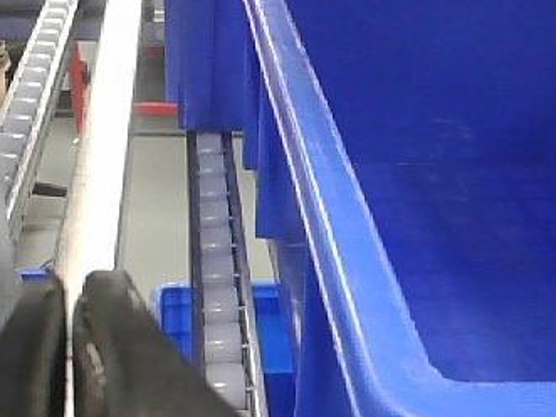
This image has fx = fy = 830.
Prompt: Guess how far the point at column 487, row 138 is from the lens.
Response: 639mm

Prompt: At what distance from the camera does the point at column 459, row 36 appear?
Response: 600mm

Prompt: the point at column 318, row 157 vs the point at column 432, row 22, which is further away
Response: the point at column 432, row 22

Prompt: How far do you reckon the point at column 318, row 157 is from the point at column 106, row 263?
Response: 243mm

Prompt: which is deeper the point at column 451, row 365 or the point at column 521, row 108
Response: the point at column 521, row 108

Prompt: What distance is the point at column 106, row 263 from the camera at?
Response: 492mm

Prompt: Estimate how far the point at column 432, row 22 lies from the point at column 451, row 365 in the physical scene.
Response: 255mm

